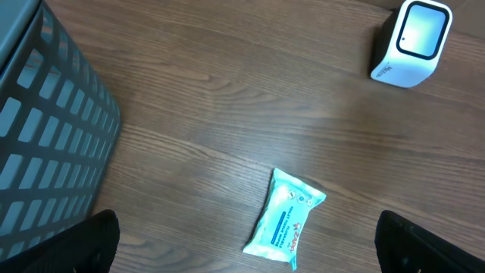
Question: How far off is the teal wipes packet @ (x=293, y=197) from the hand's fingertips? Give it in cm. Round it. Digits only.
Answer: 29

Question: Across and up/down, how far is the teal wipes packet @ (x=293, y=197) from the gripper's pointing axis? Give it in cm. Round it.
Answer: 8 to the right; 17 down

